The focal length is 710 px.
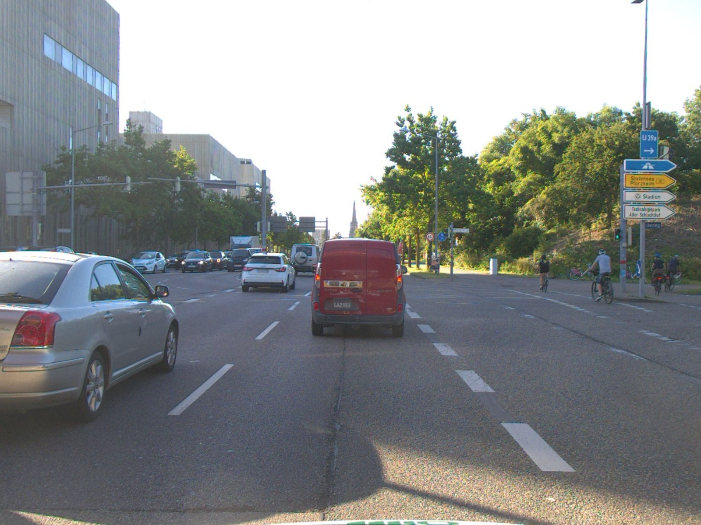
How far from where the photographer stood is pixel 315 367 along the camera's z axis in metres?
9.49

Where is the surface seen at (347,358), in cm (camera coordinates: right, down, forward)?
(-4, 133, 1035)

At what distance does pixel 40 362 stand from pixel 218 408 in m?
1.97

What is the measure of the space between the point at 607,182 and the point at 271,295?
1411 inches

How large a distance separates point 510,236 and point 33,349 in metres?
57.4

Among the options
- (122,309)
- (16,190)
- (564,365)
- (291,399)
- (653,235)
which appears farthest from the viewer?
(653,235)

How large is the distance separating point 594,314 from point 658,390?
10029 mm

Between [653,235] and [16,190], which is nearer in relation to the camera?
[16,190]

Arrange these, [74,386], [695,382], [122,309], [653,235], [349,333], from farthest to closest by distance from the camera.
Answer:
1. [653,235]
2. [349,333]
3. [695,382]
4. [122,309]
5. [74,386]

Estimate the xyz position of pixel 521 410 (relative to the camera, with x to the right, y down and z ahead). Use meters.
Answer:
(1.70, 1.40, 7.01)

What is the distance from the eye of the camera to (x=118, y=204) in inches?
2394

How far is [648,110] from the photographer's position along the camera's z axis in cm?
6647

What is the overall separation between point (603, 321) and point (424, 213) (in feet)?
131

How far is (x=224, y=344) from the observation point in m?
11.5

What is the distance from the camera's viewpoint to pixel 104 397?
7266mm

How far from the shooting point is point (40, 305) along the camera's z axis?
5584 millimetres

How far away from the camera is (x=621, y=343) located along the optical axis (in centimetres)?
1261

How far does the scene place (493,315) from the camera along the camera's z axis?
1745cm

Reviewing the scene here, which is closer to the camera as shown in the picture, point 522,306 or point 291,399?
point 291,399

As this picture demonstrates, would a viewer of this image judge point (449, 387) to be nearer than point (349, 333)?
Yes

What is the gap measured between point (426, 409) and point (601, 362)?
14.6ft

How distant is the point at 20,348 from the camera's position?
523 centimetres

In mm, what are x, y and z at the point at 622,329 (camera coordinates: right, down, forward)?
(5769, 1353, 14866)
